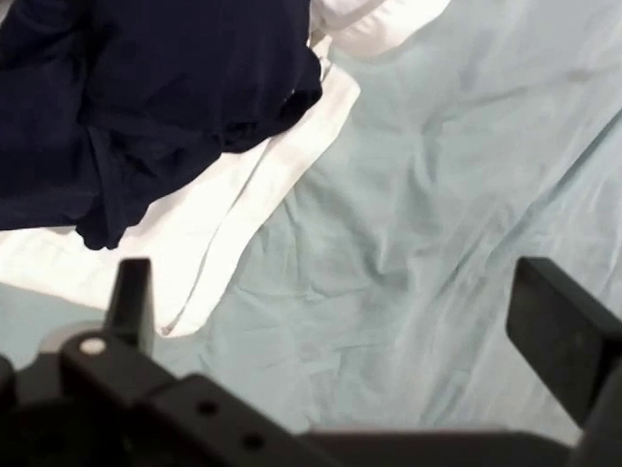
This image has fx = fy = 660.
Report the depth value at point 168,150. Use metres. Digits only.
0.365
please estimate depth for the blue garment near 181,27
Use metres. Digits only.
0.313
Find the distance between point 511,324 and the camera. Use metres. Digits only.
0.172
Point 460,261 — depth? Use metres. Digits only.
0.766
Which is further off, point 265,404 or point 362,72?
point 265,404
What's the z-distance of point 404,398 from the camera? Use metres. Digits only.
0.838
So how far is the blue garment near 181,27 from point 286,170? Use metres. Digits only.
0.270
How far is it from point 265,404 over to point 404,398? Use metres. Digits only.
0.200
